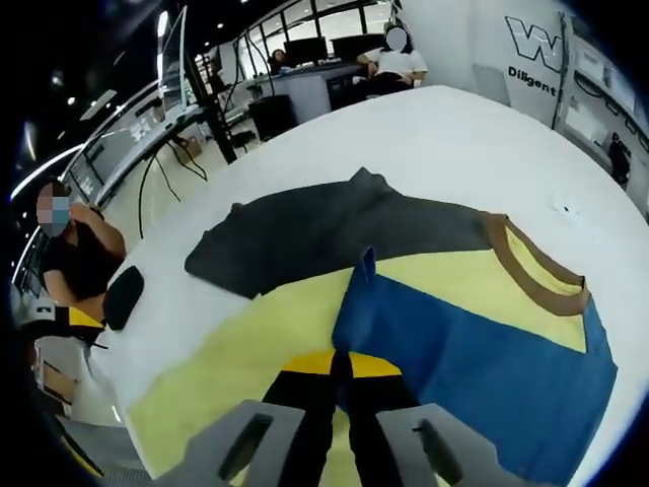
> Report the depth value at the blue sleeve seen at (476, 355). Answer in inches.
About 4.1 in.
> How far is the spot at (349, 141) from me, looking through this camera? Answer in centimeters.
About 29.4 cm.
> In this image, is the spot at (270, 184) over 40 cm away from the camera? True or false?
False.
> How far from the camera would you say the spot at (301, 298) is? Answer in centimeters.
About 15.1 cm.
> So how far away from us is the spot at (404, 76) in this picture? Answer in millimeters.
About 1211 mm.
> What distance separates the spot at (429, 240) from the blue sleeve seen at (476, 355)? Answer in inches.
About 3.8 in.
